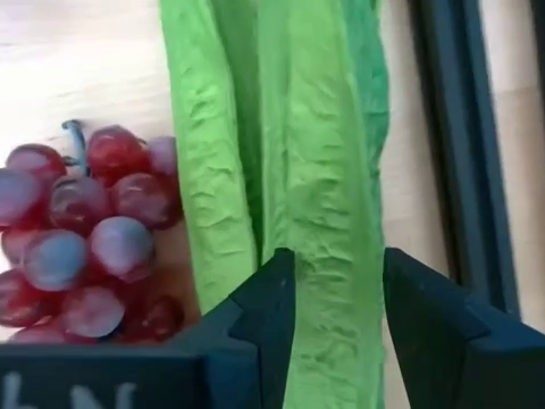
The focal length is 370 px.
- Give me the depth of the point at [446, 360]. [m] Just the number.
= 0.063
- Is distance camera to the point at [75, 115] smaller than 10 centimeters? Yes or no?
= No
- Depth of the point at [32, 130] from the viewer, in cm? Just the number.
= 15.0
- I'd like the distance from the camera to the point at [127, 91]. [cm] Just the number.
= 14.9
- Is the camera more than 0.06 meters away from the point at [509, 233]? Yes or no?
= Yes
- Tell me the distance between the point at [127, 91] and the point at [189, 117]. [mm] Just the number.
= 42
